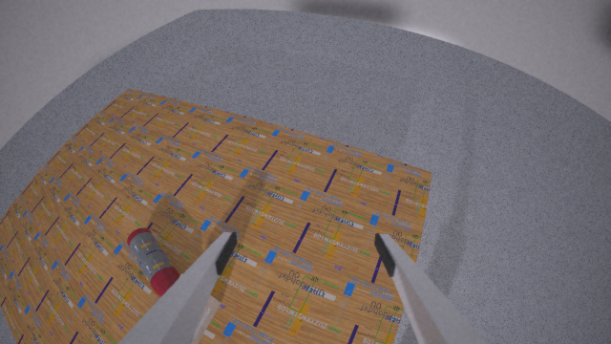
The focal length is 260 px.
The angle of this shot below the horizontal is 49 deg.
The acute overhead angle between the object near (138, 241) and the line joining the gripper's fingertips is 42 deg.
